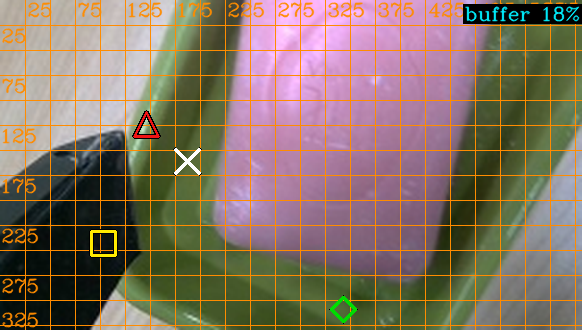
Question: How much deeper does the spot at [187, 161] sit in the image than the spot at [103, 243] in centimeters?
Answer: 6.2

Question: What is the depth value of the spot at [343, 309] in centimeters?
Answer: 15.2

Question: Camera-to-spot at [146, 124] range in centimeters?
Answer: 12.4

